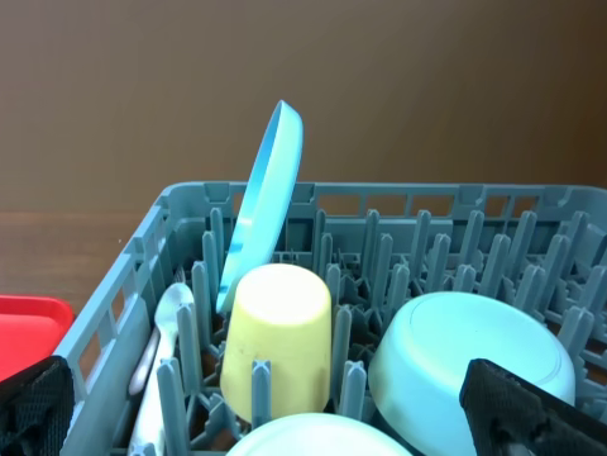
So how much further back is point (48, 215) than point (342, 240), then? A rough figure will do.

Point (48, 215) sits 11 centimetres further back.

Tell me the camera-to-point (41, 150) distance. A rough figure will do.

56 centimetres.

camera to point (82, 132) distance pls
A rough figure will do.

About 55 centimetres from the camera.

